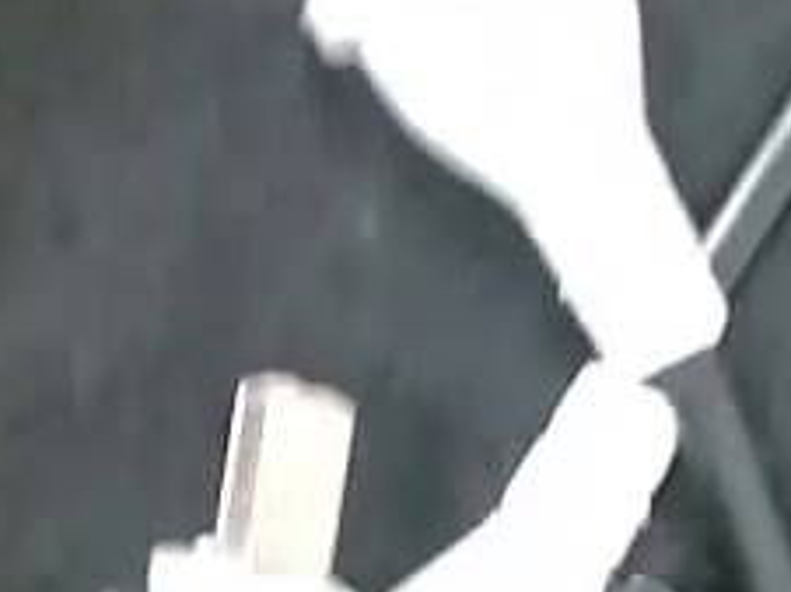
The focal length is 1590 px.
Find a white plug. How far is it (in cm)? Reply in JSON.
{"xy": [491, 15], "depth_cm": 11.5}
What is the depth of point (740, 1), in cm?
12.8
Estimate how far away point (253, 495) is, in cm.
11.7
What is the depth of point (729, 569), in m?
0.132
